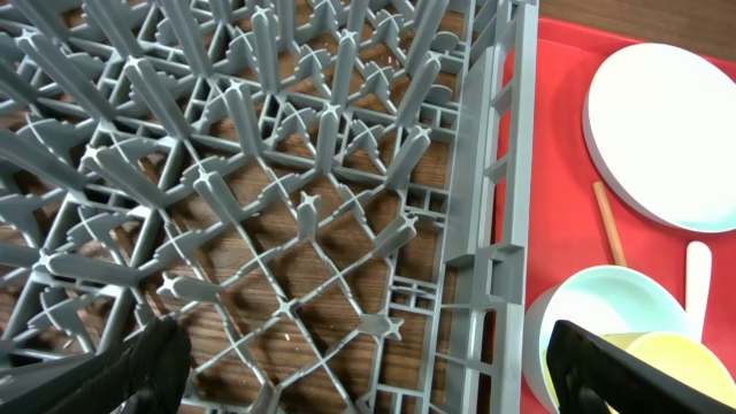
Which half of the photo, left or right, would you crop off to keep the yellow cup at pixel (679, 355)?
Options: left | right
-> left
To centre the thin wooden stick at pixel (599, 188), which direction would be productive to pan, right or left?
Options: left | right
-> right
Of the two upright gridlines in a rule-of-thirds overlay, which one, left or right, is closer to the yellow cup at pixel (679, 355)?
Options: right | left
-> right
